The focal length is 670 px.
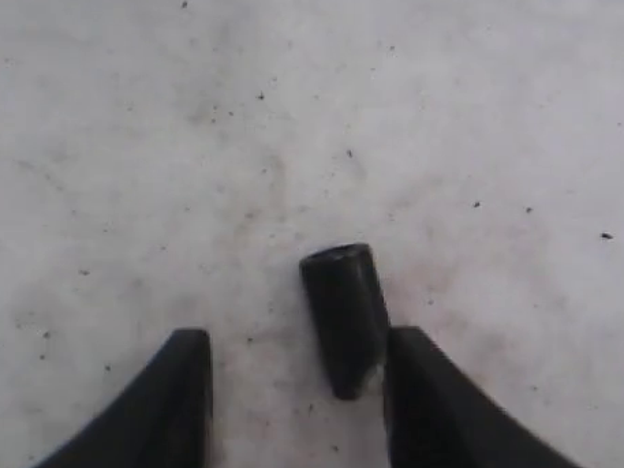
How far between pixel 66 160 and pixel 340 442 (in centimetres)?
9.5

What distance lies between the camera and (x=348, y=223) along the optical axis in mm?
168

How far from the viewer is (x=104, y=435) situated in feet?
0.269

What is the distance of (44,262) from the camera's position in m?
0.155

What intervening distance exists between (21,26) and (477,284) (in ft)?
0.421

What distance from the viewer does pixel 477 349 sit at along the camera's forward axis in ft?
0.574

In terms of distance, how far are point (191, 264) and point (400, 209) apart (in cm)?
5.4

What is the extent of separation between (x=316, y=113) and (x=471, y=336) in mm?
69

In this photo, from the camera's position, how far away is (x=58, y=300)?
0.156m

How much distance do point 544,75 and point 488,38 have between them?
18 mm

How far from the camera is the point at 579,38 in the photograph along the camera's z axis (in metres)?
0.178

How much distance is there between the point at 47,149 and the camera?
0.155 metres

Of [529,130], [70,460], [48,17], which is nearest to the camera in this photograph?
[70,460]

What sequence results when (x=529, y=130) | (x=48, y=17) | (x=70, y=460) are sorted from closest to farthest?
(x=70, y=460), (x=48, y=17), (x=529, y=130)

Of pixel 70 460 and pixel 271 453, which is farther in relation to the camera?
pixel 271 453

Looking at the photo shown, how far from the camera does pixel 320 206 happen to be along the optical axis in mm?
166

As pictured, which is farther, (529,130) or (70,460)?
(529,130)

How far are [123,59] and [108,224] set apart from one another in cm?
4.0

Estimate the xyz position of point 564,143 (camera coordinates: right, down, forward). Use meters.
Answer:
(0.067, -0.024, 0.178)

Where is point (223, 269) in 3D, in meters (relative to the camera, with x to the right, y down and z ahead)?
(-0.022, 0.009, 0.163)

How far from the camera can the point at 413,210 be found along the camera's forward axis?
17.1 centimetres

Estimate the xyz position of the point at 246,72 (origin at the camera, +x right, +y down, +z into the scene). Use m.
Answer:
(-0.016, -0.040, 0.162)

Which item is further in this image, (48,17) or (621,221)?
(621,221)
